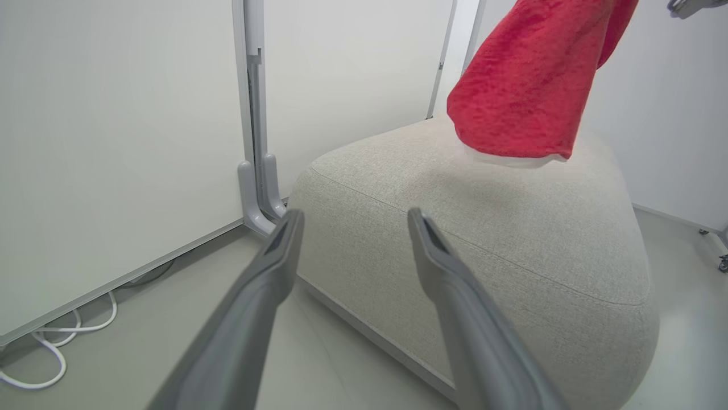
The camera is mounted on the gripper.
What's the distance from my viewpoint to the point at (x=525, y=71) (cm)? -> 29.8cm.
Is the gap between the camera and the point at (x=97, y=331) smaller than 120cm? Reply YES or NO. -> YES.
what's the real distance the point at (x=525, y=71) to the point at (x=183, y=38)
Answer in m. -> 0.563m.
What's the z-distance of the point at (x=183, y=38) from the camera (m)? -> 0.494m.
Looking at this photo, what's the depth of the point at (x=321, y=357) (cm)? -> 53.2cm.
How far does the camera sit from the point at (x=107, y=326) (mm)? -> 532mm.
